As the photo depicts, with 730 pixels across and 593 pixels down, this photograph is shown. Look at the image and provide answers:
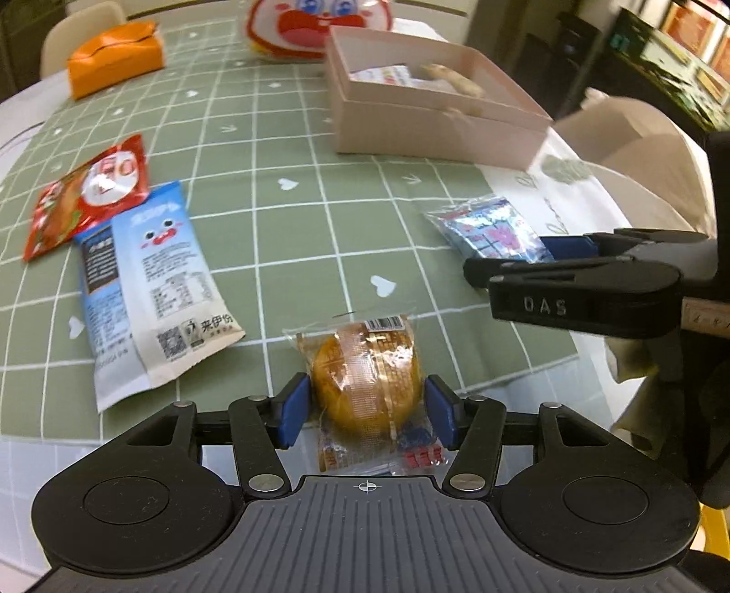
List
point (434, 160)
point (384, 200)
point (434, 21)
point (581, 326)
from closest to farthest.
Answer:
point (581, 326) < point (384, 200) < point (434, 160) < point (434, 21)

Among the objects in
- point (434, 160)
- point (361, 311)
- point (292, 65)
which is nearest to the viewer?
point (361, 311)

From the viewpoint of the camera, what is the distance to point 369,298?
0.652 ft

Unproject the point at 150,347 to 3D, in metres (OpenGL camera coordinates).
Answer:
(-0.108, -0.023, -0.146)

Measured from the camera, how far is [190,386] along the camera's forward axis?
0.156 m

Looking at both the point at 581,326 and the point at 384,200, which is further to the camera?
the point at 384,200

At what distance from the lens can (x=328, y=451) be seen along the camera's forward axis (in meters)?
0.136

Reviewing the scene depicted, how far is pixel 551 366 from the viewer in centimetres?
19.4

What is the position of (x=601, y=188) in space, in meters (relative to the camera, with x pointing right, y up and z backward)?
(0.270, 0.130, -0.307)

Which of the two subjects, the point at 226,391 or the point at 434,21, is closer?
the point at 226,391

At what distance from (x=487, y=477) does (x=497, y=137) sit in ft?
0.969

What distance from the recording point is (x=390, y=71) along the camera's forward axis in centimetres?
30.1

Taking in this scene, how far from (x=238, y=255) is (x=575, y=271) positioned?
0.603 feet

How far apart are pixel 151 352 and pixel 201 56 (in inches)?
18.96

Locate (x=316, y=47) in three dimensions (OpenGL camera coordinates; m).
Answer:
(-0.065, 0.336, -0.357)

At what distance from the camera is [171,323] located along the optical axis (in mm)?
154

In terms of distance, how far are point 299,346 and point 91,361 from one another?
12.8cm

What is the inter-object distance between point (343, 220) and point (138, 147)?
19.1 cm

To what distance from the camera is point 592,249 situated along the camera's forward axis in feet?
0.625

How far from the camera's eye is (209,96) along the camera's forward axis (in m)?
0.304

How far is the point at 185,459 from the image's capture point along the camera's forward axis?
6.2 cm

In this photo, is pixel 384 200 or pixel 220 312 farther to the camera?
pixel 384 200

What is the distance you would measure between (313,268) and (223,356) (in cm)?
7.4
